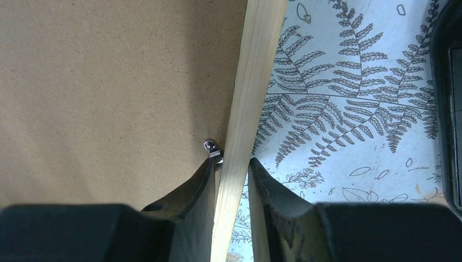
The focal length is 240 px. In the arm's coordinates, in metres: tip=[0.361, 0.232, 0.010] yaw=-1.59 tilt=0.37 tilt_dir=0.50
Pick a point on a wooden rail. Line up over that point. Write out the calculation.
Wooden rail: at (256, 65)
Going straight down, the gripper lands at: (231, 162)
Offset right in the picture: about 0.013 m
Offset up in the picture: about 0.063 m
Picture right, in the arm's axes = (cos(yaw), sin(yaw)) = (cos(-1.59), sin(-1.59)) = (-0.019, -1.000)
Picture up, in the arm's axes = (-sin(yaw), cos(yaw)) = (1.000, -0.019)
Move = offset right * picture right + offset up * picture up = 0.013 * (-0.019, -1.000) + 0.063 * (1.000, -0.019) = (0.063, -0.014) m
Goal = tip + move = (0.361, 0.232) + (0.063, -0.014) = (0.424, 0.218) m
Length of the move = sqrt(0.063^2 + (-0.014)^2) = 0.065 m
Lined up already (within 0.02 m)? 0.065 >= 0.02, so no
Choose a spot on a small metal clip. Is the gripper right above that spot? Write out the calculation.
Small metal clip: at (213, 148)
Going straight down, the gripper lands at: (231, 162)
Offset right in the picture: about -0.011 m
Offset up in the picture: about 0.010 m
Picture right, in the arm's axes = (cos(yaw), sin(yaw)) = (cos(-1.59), sin(-1.59)) = (-0.019, -1.000)
Picture up, in the arm's axes = (-sin(yaw), cos(yaw)) = (1.000, -0.019)
Move = offset right * picture right + offset up * picture up = -0.011 * (-0.019, -1.000) + 0.010 * (1.000, -0.019) = (0.010, 0.011) m
Goal = tip + move = (0.361, 0.232) + (0.010, 0.011) = (0.371, 0.243) m
Length of the move = sqrt(0.010^2 + 0.011^2) = 0.015 m
Lined up (within 0.02 m)? 0.015 < 0.02, so yes
